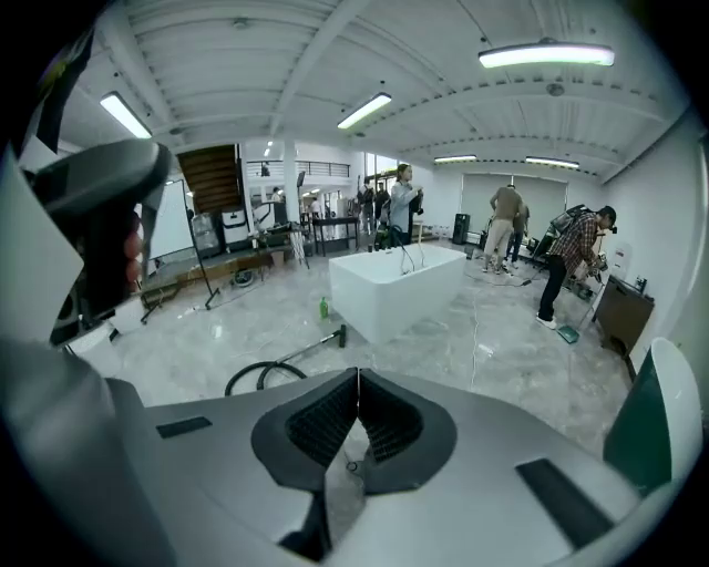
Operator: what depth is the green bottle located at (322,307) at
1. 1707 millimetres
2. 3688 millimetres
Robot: 1. 1707 millimetres
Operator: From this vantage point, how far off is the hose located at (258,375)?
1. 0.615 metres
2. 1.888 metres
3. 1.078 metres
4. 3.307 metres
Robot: 3. 1.078 metres
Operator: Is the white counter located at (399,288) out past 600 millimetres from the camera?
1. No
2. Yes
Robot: 2. Yes
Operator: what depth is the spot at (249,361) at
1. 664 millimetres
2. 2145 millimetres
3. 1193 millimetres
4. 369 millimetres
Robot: 3. 1193 millimetres
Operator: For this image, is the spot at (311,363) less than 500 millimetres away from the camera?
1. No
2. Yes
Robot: 1. No
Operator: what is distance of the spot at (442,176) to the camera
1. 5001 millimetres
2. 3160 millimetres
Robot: 1. 5001 millimetres
